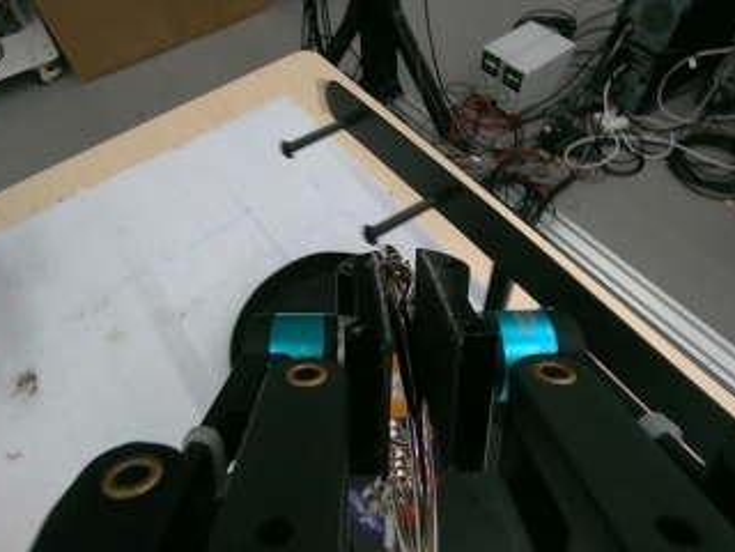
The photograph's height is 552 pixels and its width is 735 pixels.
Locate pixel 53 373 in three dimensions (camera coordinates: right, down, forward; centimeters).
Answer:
(-24.4, 7.6, 37.6)

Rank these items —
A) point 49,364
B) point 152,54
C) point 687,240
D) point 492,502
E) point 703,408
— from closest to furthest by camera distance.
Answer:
point 703,408 → point 492,502 → point 49,364 → point 687,240 → point 152,54

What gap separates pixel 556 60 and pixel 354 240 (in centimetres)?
120.4

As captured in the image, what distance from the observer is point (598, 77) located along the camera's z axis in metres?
1.399

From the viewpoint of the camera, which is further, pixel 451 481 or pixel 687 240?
pixel 687 240

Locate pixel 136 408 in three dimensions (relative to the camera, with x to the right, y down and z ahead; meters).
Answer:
(-0.169, 0.097, 0.357)

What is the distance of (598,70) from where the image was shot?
1.389m

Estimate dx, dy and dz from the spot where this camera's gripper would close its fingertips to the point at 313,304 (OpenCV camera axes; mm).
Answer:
(-47, 16, 283)

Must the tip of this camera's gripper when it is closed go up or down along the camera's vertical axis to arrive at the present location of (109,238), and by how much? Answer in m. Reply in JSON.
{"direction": "up", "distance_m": 0.041}

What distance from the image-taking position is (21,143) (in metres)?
1.491

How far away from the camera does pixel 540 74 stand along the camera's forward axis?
4.461 feet

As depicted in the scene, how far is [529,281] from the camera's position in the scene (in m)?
0.190

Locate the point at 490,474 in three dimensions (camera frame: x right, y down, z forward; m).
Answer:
(0.078, 0.127, 0.322)

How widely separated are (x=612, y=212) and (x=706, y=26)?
52.0cm

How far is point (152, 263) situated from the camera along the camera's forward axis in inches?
16.90

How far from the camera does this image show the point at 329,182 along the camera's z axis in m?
0.470

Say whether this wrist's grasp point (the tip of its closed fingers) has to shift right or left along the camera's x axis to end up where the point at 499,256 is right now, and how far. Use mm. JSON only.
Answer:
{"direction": "right", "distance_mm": 48}

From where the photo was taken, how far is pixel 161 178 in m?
0.488

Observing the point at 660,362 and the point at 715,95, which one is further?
the point at 715,95

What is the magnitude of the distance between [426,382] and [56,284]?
1.419ft

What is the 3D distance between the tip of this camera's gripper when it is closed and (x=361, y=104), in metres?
0.152

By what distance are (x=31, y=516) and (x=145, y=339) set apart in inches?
5.41

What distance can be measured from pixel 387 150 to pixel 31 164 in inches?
62.88

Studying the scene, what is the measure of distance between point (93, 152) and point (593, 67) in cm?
140.1

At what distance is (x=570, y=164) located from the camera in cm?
132.2

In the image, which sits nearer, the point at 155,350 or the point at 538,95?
the point at 155,350

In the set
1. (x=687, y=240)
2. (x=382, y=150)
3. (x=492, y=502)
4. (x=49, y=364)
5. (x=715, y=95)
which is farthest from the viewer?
(x=715, y=95)
